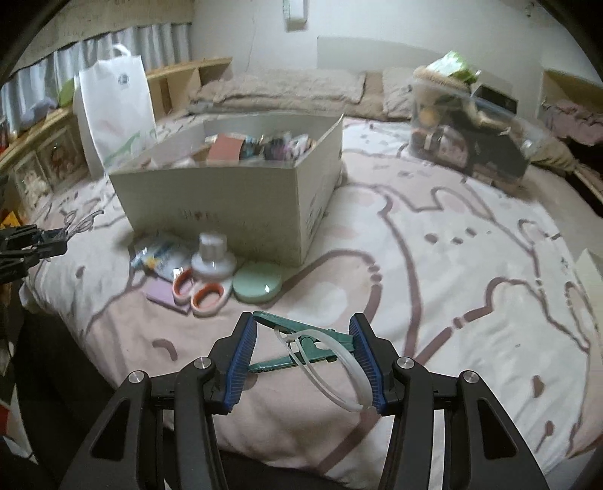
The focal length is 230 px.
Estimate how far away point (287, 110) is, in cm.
82.4
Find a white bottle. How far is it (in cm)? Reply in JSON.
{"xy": [212, 262], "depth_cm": 22.1}
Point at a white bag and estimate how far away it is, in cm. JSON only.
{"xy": [126, 124], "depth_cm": 47.6}
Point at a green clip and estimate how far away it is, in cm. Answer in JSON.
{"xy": [279, 365], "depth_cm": 16.0}
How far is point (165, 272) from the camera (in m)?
0.232
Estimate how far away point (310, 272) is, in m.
0.243
